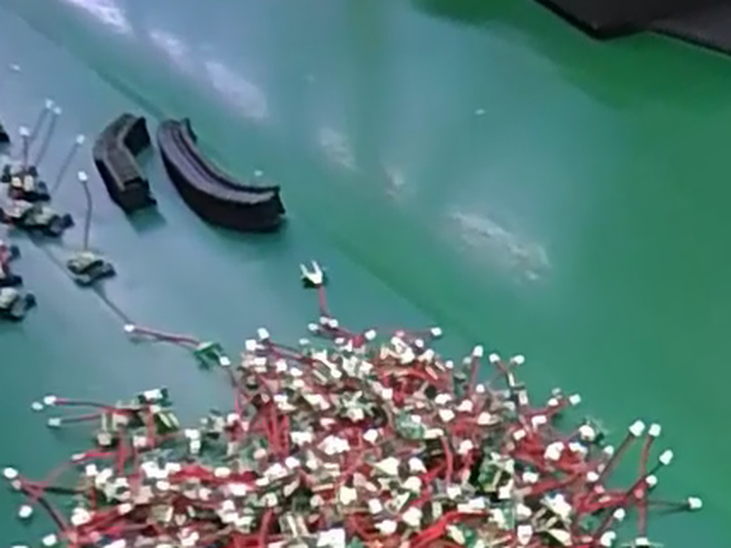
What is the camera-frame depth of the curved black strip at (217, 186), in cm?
67.2
